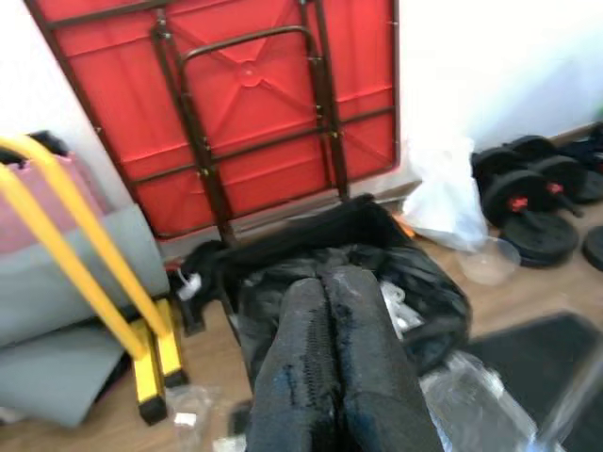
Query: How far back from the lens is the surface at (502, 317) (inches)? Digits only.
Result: 40.5
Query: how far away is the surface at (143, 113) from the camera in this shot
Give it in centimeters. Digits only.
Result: 99.0
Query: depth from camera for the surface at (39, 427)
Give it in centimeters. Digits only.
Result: 100.7
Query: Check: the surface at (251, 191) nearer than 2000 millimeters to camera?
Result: Yes
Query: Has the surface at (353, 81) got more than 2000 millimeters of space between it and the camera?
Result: No
